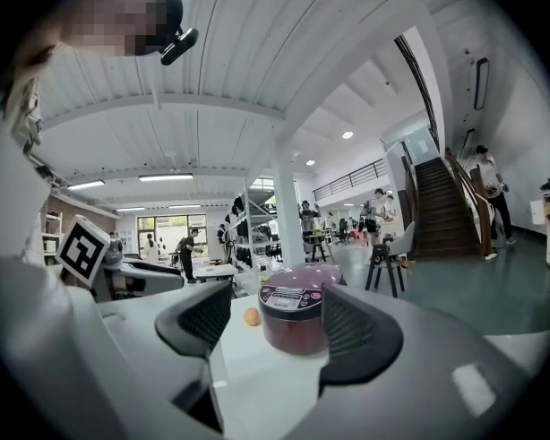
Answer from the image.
Which of the rice cooker near column 293, row 310 and the orange fruit near column 251, row 315 is the camera farther from?
A: the orange fruit
B: the rice cooker
A
Give the depth of the point at column 150, row 227 relative to the camera.
A: 6.33 m
B: 3.90 m
B
What distance is the point at column 165, row 276 from the camera at?
A: 0.05 m
B: 0.16 m
C: 0.09 m
B
How far away does the point at column 244, row 283 sit from the point where this was shot?
A: 4.29 m
B: 1.11 m
C: 1.74 m
D: 2.73 m
D
Could you estimate how far the point at column 171, row 188 is from the camera?
A: 16.32 m
B: 35.05 m
C: 7.60 m
D: 3.54 m
D
